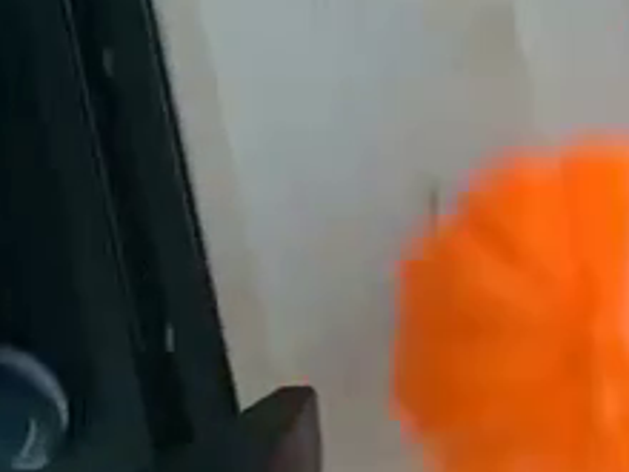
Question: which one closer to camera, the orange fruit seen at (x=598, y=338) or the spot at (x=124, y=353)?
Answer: Going with the orange fruit seen at (x=598, y=338).

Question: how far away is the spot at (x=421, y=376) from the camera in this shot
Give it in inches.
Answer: About 4 in from the camera.

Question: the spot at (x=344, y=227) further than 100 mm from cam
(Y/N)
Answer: Y

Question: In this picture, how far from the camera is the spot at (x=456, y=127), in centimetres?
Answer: Roughly 14 cm from the viewpoint.

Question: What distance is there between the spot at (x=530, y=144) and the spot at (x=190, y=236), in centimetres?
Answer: Close to 5 cm.

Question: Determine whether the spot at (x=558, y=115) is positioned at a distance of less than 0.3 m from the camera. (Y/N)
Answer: Y

